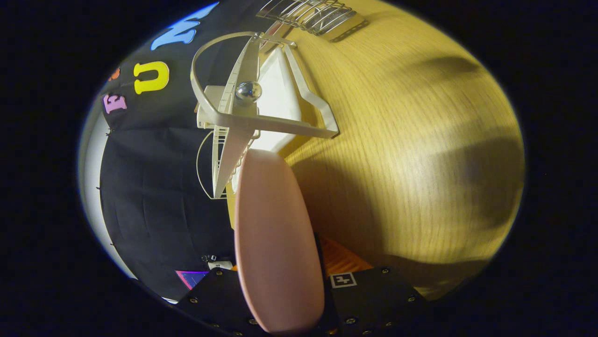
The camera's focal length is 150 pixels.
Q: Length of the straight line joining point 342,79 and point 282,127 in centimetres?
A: ~8.7 centimeters
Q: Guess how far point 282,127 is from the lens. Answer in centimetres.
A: ~9.4 centimeters
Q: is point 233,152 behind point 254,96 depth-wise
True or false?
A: true
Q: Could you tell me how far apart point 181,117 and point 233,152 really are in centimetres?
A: ~111.1 centimeters
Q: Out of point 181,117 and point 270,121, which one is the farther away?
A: point 181,117
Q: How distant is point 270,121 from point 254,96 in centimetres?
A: ~2.2 centimeters
